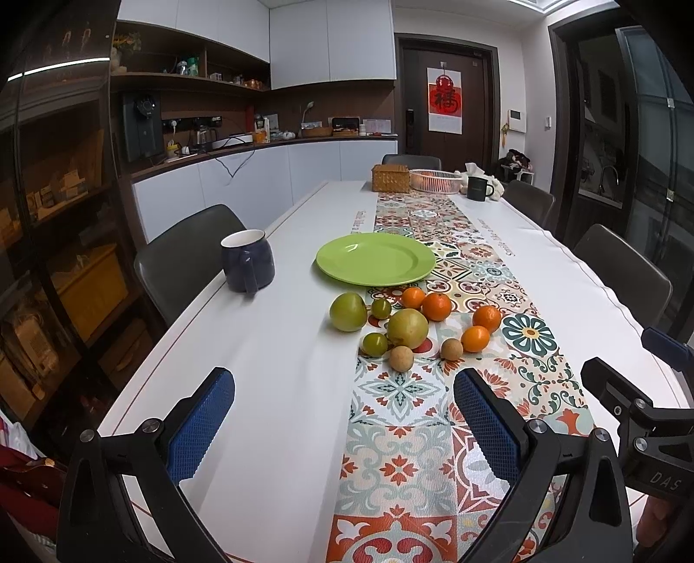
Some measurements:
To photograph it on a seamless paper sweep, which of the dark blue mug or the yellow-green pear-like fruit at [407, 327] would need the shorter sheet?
the yellow-green pear-like fruit
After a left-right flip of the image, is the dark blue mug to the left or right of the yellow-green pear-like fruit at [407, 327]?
right
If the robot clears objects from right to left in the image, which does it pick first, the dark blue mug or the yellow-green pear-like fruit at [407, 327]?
the yellow-green pear-like fruit
